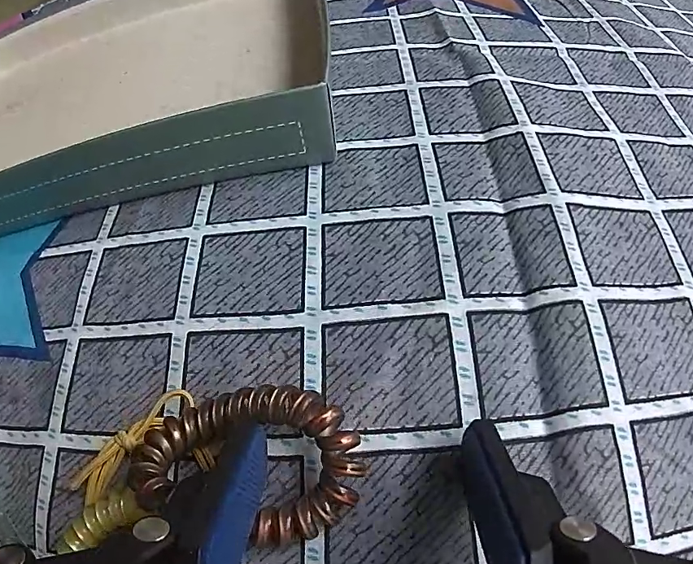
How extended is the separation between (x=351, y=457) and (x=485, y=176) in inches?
4.44

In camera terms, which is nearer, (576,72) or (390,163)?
(390,163)

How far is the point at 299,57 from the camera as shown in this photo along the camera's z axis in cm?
23.6

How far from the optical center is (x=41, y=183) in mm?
174

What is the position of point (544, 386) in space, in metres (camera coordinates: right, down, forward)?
(0.055, 0.029, 0.130)

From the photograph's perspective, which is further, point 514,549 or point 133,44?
point 133,44

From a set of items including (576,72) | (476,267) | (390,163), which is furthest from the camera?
(576,72)

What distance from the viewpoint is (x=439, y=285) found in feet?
0.500

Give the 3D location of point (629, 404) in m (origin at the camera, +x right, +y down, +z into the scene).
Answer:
(0.080, 0.034, 0.122)

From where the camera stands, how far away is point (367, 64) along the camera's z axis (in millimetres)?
229

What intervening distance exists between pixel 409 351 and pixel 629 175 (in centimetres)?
11.8

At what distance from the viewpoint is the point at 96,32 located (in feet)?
1.011

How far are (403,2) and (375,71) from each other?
0.086 meters

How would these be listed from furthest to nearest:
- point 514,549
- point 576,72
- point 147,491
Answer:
point 576,72
point 147,491
point 514,549

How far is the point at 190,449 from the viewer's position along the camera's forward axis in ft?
0.416

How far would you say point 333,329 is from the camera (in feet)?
0.488

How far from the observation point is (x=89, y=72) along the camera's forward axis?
10.64 inches

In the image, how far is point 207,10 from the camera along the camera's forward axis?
0.967 feet

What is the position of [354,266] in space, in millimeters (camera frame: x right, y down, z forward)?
(2, -5, 161)

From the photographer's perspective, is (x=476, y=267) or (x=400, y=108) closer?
(x=476, y=267)

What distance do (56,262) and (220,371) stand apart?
94mm

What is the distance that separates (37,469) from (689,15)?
0.452m

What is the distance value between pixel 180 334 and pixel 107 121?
0.143 meters
